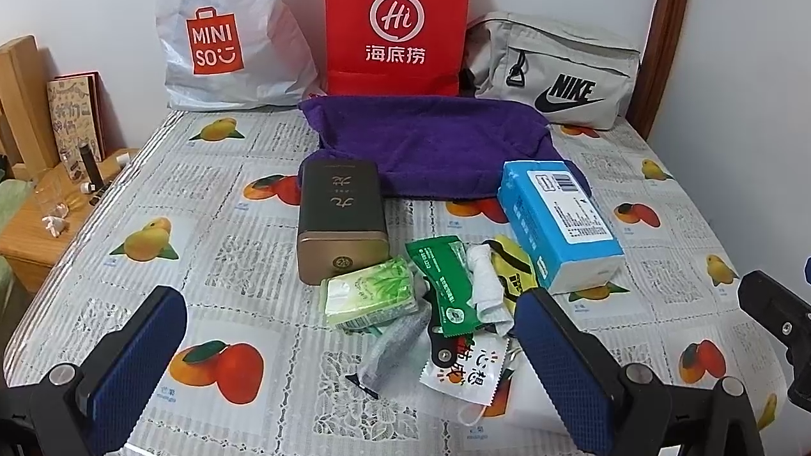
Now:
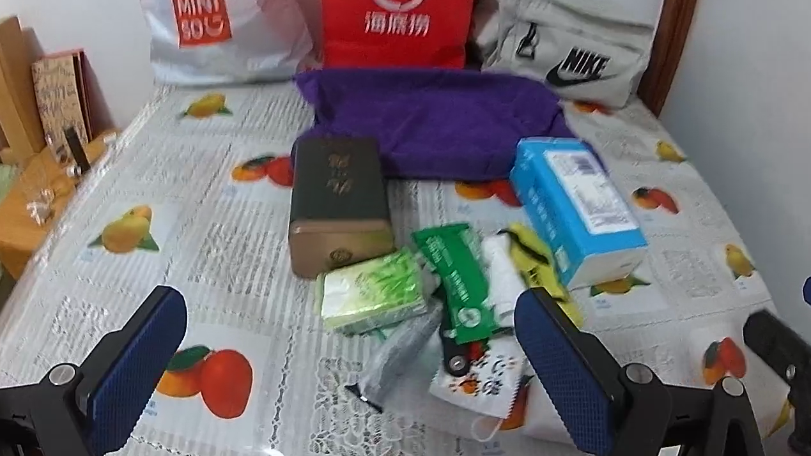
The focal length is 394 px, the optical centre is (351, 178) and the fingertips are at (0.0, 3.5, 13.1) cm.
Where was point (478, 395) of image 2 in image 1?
[464, 385]
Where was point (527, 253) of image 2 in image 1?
[509, 261]
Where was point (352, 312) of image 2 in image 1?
[352, 310]
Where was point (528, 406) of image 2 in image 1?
[509, 396]
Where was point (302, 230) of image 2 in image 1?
[308, 239]
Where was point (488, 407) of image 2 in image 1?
[473, 396]
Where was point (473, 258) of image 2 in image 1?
[461, 265]
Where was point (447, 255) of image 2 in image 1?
[437, 263]
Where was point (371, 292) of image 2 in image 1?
[368, 293]
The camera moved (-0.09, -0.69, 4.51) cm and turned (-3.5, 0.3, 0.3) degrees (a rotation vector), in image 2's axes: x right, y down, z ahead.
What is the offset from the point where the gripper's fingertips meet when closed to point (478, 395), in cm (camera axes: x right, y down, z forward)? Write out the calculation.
Same point in image 1: (464, 385)
Lens distortion: too large to triangulate
Depth ≈ 23.7 cm
Right of the camera ≈ 8.9 cm
Down from the camera ≈ 15.4 cm
From the fingertips = (right, down, depth) - fingertips = (8.9, 15.4, 23.7) - (0.0, 3.5, 13.1) = (8.9, 11.9, 10.6) cm
Between the fingers? no
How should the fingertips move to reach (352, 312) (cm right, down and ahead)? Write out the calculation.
Same point in image 1: (352, 310)
Lens distortion: small
With the camera's turn undone = (352, 310) rotated by (3.5, -0.3, -0.3) degrees = (351, 284)
Shift in y = 284 - 312 = -28 px
Pixels from centre = 284 - 178 = 106 px
Depth = (focal length × move down - pixels from centre × move ahead) / shift = (394 × (-0.69) - 106 × 4.51) / (-28) = (-271.86 - 478.06) / (-28) = -749.92 / (-28) = 26.8 cm
Right of the camera ≈ 0.0 cm
Down from the camera ≈ 9.5 cm
From the fingertips = (right, down, depth) - fingertips = (0.0, 9.5, 26.8) - (0.0, 3.5, 13.1) = (0.0, 6.0, 13.7) cm
Between the fingers? no
